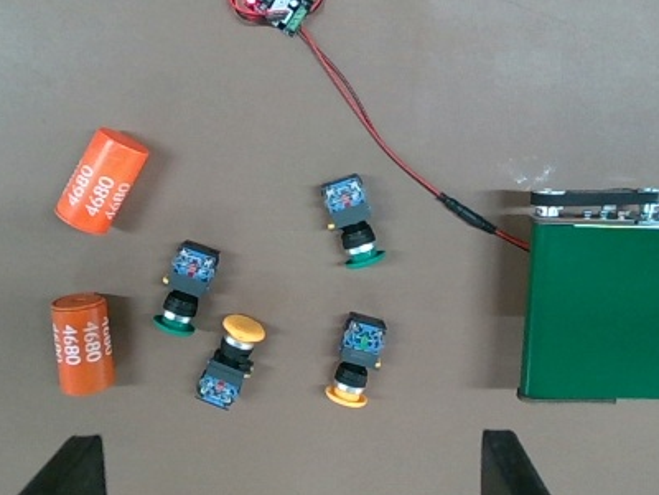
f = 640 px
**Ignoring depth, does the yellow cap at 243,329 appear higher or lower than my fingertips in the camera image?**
higher

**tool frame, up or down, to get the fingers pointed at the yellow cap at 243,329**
down

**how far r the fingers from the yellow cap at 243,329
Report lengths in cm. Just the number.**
40.5

